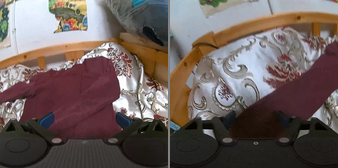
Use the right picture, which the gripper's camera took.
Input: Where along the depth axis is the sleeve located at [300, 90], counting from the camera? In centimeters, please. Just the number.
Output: 21.2
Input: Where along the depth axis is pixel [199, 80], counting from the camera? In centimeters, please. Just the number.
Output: 23.9
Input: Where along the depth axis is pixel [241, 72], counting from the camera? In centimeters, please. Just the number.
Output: 21.7
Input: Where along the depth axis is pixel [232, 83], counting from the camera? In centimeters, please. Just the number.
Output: 19.4
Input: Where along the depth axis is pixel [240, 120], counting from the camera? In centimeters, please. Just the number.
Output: 16.0
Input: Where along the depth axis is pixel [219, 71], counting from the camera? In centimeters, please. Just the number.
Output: 21.9
